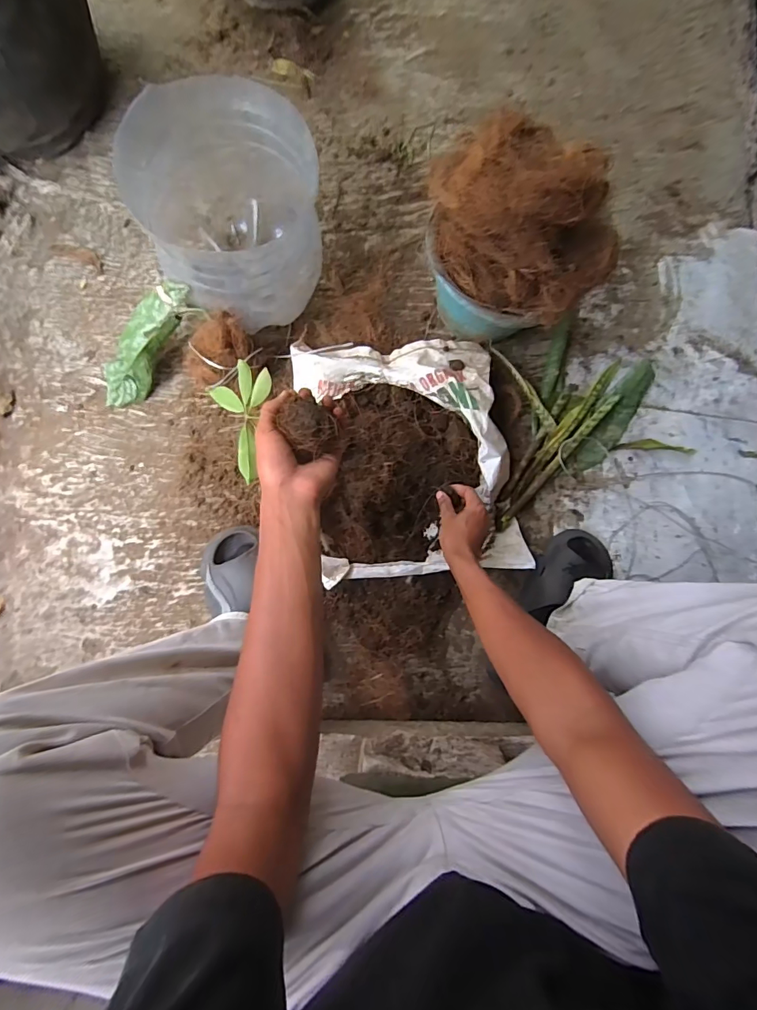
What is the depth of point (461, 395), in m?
0.689
